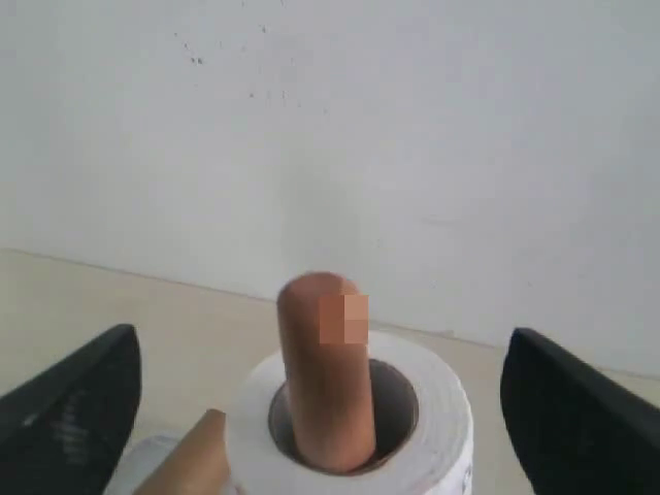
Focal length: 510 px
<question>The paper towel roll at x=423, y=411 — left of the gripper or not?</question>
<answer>No.</answer>
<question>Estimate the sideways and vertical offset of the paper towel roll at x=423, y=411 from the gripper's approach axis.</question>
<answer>Right: 0.033 m, down: 0.046 m.</answer>
